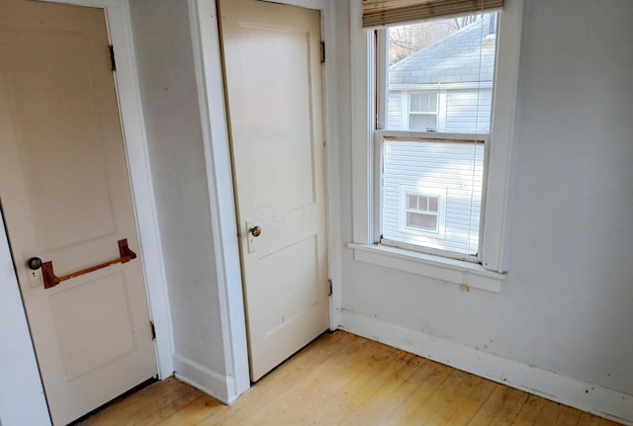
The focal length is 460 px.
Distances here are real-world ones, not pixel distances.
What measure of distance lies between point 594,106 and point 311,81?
1.37m

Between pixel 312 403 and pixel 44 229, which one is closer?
pixel 44 229

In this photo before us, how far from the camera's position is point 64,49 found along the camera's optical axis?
77.2 inches

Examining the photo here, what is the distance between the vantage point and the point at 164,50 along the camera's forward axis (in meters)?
2.09

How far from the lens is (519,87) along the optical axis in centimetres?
208

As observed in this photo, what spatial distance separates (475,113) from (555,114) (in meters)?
0.36

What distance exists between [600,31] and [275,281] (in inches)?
75.3

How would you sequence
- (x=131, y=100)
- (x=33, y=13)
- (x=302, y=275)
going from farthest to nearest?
(x=302, y=275)
(x=131, y=100)
(x=33, y=13)

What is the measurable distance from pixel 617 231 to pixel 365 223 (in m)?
1.28

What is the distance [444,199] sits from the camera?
2.44 meters

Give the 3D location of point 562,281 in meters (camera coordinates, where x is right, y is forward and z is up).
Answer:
(1.16, 2.16, -0.32)

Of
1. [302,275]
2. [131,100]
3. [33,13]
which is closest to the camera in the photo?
[33,13]

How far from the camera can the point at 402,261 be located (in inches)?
104

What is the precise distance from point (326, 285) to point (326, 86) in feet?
4.04

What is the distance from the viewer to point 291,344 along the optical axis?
272 centimetres

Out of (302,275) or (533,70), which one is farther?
(302,275)

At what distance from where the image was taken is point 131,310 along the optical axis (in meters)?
2.37

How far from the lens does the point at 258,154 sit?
2.29 m

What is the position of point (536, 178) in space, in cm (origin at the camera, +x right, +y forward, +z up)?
(103, 213, 16)

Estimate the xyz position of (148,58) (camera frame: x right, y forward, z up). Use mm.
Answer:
(-794, 2158, 731)

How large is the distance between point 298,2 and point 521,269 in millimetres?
1757

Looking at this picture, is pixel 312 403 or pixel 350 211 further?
pixel 350 211

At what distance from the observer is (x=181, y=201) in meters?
2.26
